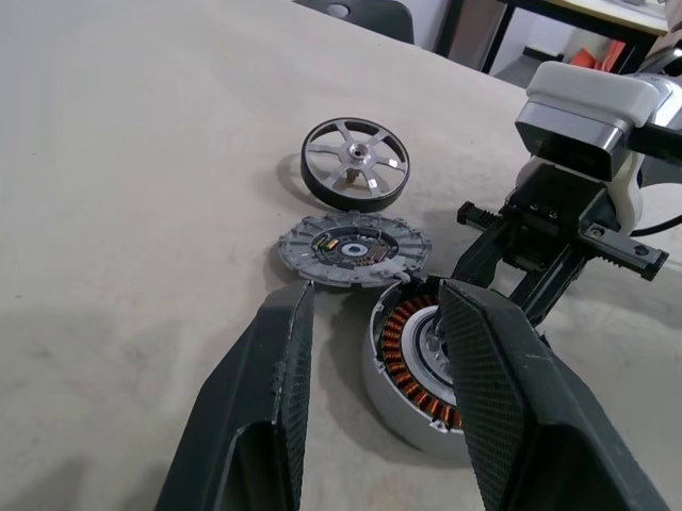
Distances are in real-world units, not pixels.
point x=448, y=168 / point x=402, y=340 distance	22.4 centimetres.
point x=448, y=168 or point x=601, y=108 nearer camera	Point x=601, y=108.
point x=113, y=378 depth estimate	17.4 centimetres.
distance to point x=208, y=357 minus distance to point x=394, y=488	2.7 centimetres.
nearer of point x=402, y=340 and point x=574, y=350	Point x=402, y=340.
measured distance point x=574, y=350 to point x=208, y=357	20.2 centimetres.
